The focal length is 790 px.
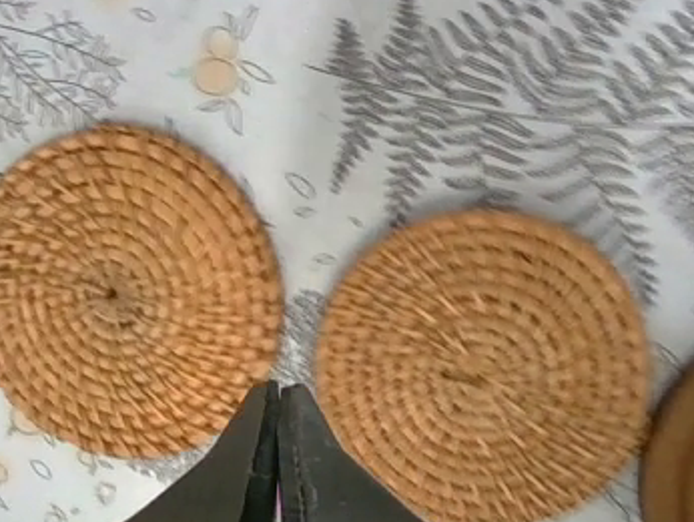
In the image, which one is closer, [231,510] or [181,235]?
[231,510]

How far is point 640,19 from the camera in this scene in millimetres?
221

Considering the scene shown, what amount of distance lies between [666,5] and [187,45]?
134 mm

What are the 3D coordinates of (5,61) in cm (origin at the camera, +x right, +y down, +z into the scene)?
(-10.7, -6.3, 24.1)

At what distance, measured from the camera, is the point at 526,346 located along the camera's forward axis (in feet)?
0.756

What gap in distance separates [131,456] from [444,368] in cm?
10.6

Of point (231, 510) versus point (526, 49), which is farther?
point (526, 49)

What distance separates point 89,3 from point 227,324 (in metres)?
0.106

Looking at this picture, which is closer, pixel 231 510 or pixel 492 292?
pixel 231 510

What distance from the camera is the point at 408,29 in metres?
0.227

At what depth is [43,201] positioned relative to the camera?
0.789 feet

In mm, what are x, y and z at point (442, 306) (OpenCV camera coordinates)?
(27, 13, 231)

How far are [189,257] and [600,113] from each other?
0.410 ft

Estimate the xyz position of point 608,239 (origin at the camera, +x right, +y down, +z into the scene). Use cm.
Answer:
(7.4, -0.6, 23.0)

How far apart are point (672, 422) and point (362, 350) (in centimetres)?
8.9

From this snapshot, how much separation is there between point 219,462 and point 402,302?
0.456 feet

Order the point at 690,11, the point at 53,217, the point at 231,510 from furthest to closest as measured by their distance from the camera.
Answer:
1. the point at 53,217
2. the point at 690,11
3. the point at 231,510

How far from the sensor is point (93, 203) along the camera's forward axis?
23.8 cm

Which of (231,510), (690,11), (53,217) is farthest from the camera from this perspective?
(53,217)

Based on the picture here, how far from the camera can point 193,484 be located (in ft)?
0.297

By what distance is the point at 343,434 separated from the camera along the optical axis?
0.790 ft

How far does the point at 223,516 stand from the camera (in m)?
0.080

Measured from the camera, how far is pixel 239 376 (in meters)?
0.241
